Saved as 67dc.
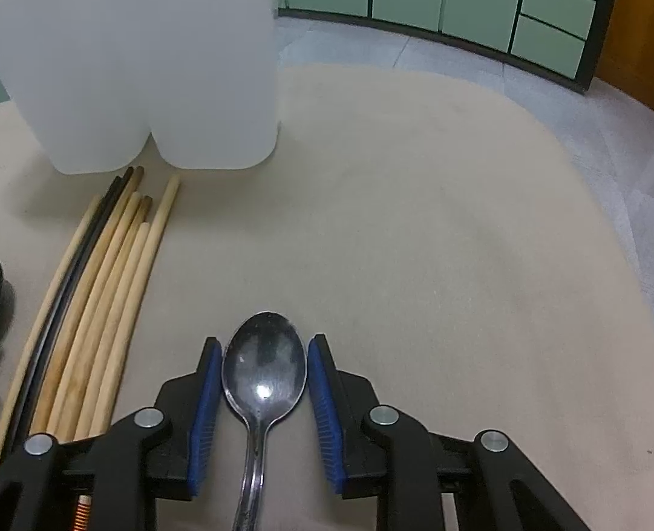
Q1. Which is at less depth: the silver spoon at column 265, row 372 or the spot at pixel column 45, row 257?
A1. The silver spoon at column 265, row 372

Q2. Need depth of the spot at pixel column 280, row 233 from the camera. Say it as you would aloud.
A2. Fifteen centimetres

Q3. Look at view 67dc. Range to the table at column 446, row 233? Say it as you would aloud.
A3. Sixteen centimetres

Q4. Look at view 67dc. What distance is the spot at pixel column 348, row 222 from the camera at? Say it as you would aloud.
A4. Sixteen centimetres

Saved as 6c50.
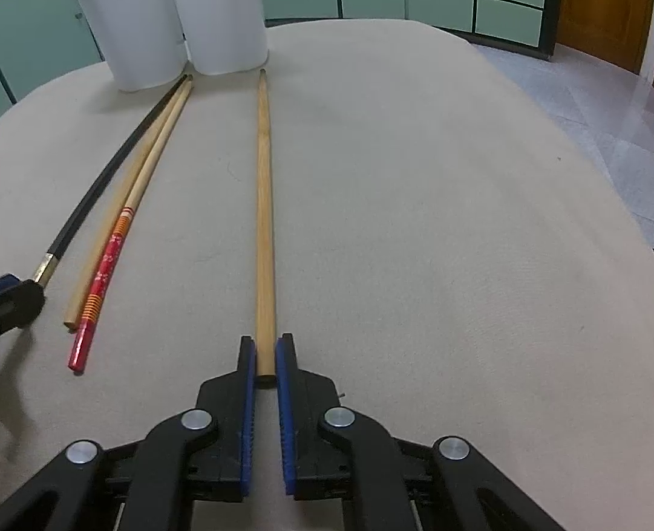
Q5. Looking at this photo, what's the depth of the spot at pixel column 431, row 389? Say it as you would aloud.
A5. Eleven centimetres

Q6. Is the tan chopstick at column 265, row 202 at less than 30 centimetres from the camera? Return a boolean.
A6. True

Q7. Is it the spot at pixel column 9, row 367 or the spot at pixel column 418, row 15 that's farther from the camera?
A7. The spot at pixel column 418, row 15

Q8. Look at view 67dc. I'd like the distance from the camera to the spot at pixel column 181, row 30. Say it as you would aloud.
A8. Ten centimetres

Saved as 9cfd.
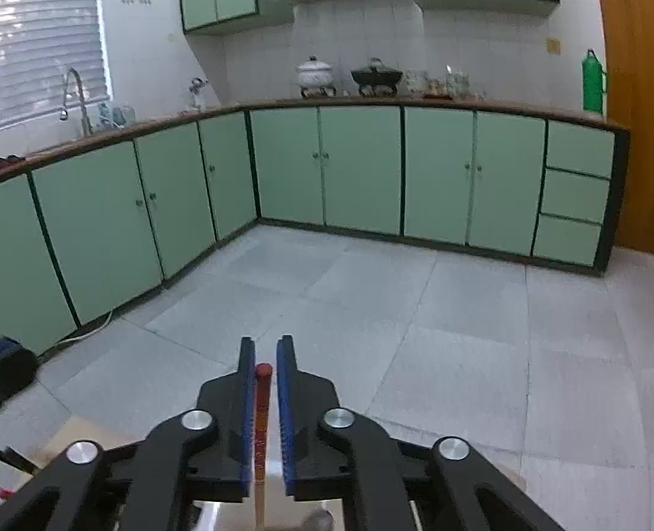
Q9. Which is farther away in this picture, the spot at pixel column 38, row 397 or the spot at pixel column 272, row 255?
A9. The spot at pixel column 272, row 255

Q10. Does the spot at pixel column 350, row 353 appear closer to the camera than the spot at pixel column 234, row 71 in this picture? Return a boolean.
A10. True

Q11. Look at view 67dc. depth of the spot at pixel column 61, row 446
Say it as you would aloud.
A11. Six centimetres

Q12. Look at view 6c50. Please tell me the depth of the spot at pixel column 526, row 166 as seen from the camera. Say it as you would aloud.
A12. Eighteen centimetres

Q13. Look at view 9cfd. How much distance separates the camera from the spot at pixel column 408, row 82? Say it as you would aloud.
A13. One hundred eighty centimetres

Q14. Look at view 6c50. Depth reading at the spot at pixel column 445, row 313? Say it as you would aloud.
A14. Thirteen centimetres

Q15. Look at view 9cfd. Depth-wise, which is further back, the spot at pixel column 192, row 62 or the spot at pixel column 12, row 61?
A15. The spot at pixel column 192, row 62

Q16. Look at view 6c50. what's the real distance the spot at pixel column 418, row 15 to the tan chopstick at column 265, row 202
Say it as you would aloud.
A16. Two hundred centimetres

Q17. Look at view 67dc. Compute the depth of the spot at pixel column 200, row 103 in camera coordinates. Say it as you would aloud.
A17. Fourteen centimetres

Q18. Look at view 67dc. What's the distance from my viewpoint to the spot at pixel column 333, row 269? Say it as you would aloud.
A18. Fourteen centimetres

